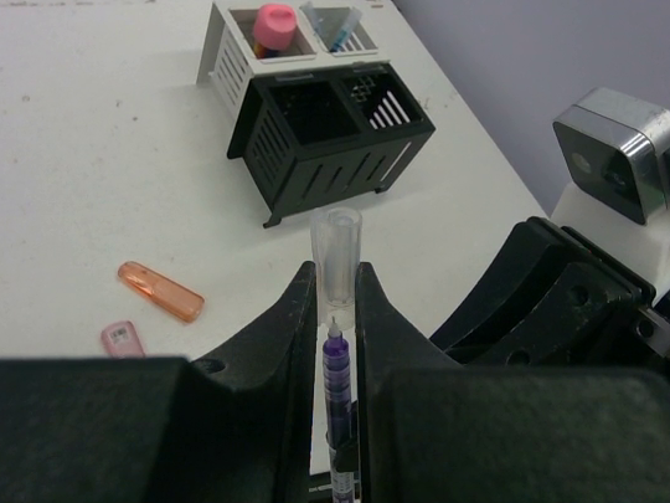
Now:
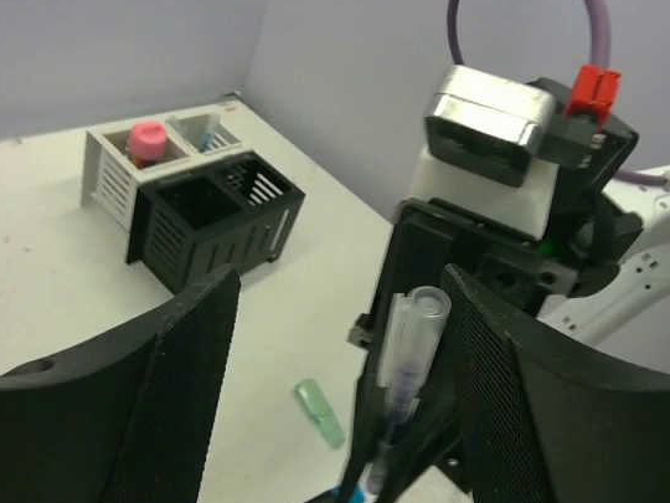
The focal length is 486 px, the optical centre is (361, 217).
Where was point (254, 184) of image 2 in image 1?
[381, 102]
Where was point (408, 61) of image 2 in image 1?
out of view
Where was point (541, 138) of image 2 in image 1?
moved
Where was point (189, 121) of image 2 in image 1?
[326, 11]
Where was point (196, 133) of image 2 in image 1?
[331, 28]
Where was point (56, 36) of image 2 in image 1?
out of view
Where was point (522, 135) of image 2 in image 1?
moved
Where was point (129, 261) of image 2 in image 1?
[230, 155]
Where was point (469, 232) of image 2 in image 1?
moved
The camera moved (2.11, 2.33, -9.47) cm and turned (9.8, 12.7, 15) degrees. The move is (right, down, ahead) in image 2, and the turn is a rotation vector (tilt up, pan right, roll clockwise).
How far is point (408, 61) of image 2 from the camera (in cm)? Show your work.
Same point in image 1: out of view, so can't triangulate
Depth by eye ≈ 86.9 cm
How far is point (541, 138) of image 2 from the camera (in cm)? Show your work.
Same point in image 1: it moved, so can't triangulate
Depth by eye ≈ 16.8 cm
